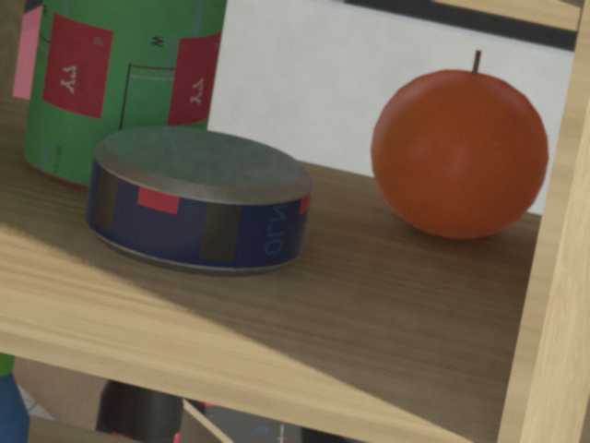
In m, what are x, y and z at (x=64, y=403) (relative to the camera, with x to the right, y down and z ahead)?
(-0.144, 0.113, 1.580)

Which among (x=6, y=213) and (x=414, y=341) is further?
(x=6, y=213)

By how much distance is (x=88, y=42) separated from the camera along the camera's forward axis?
3.287ft

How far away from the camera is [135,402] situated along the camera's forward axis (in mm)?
1364

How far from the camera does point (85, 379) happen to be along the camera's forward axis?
5.096 ft

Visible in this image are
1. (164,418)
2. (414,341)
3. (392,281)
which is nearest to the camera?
(414,341)

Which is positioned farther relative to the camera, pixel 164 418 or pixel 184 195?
pixel 164 418

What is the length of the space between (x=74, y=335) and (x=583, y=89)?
19.8cm

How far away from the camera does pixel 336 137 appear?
2.096m

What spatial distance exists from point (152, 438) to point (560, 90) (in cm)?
76.4

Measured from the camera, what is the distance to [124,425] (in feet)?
4.485

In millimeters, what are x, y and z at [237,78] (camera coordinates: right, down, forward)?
(-48, -118, 2104)

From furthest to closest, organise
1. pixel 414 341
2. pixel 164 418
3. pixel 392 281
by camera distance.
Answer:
pixel 164 418 → pixel 392 281 → pixel 414 341

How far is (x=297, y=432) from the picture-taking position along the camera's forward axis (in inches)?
59.99

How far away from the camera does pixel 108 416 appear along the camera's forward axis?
4.502 feet

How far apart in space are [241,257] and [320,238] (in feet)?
0.250

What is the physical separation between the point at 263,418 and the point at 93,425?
0.357ft

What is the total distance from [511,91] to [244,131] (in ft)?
3.593

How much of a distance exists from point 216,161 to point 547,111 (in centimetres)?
110.7

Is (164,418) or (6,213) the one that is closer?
(6,213)

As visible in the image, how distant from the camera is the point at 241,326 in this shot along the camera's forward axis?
35.44 inches

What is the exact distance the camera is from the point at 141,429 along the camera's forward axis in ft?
4.484

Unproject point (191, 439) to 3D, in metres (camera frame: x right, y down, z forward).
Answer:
(-0.059, 0.123, 1.435)
